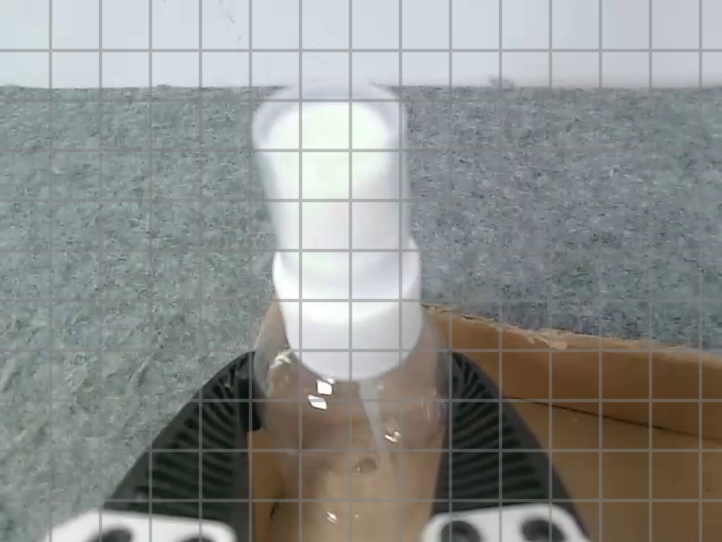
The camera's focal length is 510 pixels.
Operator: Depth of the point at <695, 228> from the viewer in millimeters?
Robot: Approximately 229mm.
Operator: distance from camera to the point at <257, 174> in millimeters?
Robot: Approximately 273mm.
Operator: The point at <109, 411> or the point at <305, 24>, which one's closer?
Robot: The point at <109, 411>.
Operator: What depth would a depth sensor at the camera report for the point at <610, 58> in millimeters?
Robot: Approximately 271mm.
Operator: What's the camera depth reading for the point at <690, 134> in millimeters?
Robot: Approximately 259mm.
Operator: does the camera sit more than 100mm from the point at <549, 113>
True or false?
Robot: True.
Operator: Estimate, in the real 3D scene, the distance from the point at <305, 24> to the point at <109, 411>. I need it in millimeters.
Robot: Approximately 215mm.
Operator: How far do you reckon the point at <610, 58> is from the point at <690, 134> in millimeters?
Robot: Approximately 58mm.
